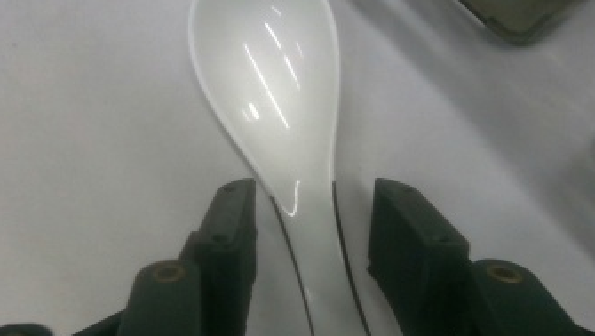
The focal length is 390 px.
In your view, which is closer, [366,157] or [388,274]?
[388,274]

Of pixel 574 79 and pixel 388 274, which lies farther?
pixel 574 79

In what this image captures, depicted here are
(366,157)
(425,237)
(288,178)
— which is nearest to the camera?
(425,237)

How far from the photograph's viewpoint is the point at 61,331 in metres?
0.13

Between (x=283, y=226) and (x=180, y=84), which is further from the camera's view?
(x=180, y=84)

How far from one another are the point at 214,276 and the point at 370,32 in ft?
0.30

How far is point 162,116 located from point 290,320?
79 mm

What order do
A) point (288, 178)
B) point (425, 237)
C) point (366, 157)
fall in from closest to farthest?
1. point (425, 237)
2. point (288, 178)
3. point (366, 157)

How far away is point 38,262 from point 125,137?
0.176ft

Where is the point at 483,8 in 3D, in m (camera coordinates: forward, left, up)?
(0.116, -0.054, 0.046)

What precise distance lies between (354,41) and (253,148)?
0.168 ft

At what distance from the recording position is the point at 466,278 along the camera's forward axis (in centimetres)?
6.8

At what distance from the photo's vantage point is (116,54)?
13.4cm

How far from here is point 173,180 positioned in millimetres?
127

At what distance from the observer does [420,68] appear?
122 millimetres

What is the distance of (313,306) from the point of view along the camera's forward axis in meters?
0.10

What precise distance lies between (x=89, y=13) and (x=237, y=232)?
0.369 feet

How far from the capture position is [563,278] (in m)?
0.11

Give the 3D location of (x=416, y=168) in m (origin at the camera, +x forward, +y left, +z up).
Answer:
(0.119, -0.036, 0.000)

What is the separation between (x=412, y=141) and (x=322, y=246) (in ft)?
0.15

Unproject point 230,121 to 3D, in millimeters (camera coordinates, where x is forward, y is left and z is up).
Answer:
(105, 18, 12)

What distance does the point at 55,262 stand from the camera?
12.8 cm

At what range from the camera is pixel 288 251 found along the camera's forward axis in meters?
0.11
